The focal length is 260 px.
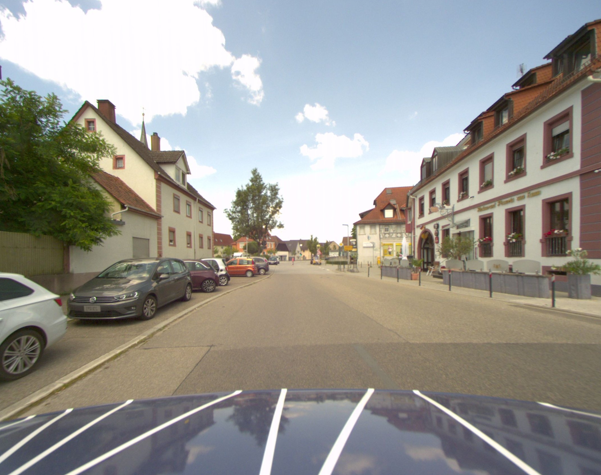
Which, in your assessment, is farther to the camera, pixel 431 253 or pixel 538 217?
pixel 431 253

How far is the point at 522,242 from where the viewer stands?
13068 millimetres

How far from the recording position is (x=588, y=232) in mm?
10031

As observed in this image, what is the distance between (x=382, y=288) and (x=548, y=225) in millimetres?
7190

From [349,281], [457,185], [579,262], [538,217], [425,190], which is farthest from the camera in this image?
[425,190]

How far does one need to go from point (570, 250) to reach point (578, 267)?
71cm

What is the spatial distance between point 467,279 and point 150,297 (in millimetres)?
13512

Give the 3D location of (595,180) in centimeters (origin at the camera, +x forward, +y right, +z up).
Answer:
(994, 1028, 194)

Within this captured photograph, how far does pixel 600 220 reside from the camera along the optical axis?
31.8 ft

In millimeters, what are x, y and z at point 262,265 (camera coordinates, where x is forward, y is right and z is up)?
(22021, -3386, -2481)

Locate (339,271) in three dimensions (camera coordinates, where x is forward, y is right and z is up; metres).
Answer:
(26.64, 3.88, -3.60)

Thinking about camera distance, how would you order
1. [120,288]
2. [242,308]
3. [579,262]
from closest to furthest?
[120,288] < [242,308] < [579,262]

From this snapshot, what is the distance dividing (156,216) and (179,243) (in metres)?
4.51

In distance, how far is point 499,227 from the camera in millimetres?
14531

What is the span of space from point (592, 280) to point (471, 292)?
355 centimetres

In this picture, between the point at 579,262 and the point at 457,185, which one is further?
the point at 457,185

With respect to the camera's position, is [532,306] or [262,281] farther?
[262,281]

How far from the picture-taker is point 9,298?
3165 mm

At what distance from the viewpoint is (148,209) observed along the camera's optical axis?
53.1ft

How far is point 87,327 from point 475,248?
1646 centimetres

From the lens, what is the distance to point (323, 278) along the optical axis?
18.0 m

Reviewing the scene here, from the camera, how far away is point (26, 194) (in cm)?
875

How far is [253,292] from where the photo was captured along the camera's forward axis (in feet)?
38.8
